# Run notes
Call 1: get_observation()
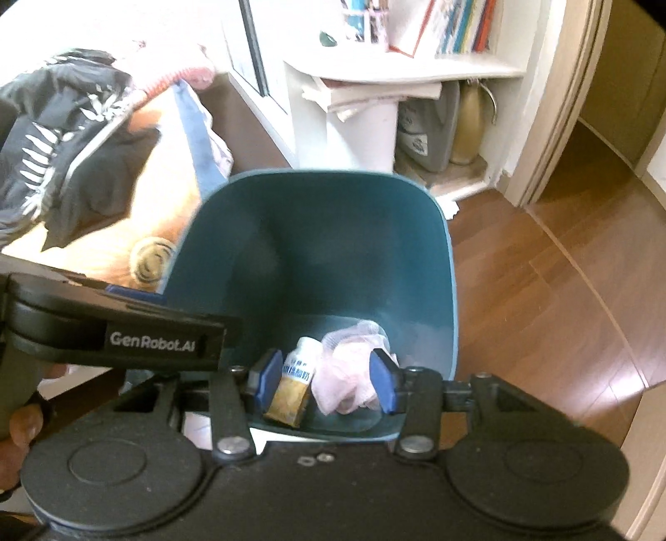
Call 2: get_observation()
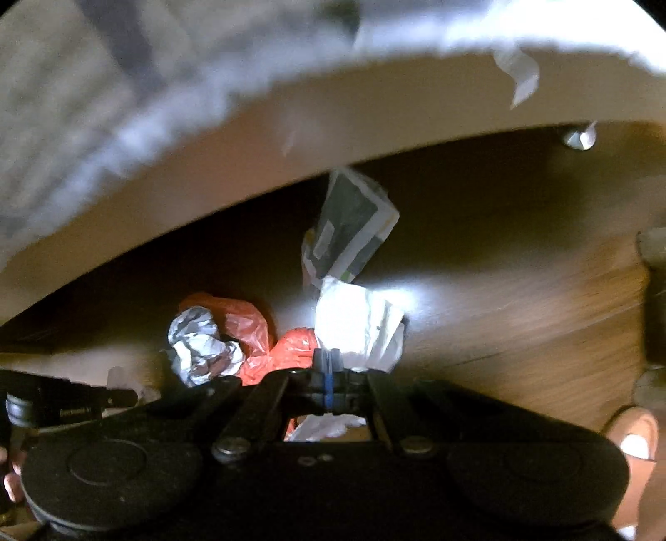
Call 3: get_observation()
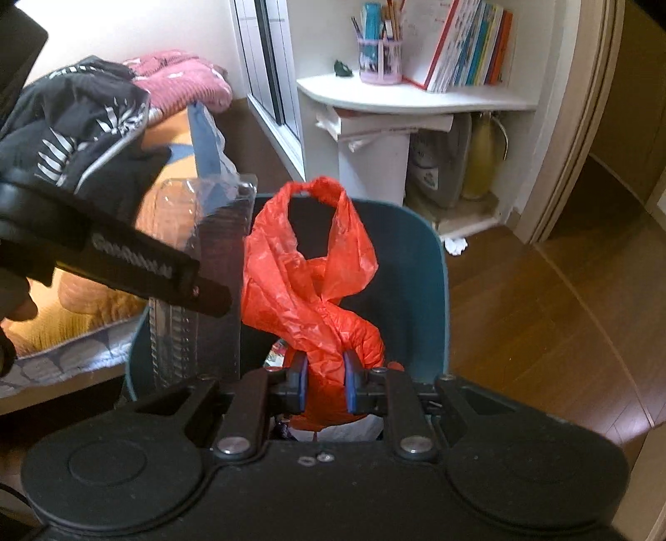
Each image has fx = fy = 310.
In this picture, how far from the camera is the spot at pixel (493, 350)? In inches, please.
25.9 in.

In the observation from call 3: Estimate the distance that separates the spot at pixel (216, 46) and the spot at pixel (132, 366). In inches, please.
70.1 in.

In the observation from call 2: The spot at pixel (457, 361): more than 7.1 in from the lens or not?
Yes.

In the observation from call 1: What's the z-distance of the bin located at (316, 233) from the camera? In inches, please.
14.1 in.

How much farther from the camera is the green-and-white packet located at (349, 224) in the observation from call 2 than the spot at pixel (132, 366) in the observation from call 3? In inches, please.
4.4 in.

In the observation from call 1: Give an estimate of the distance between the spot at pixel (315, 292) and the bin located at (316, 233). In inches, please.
4.8 in.

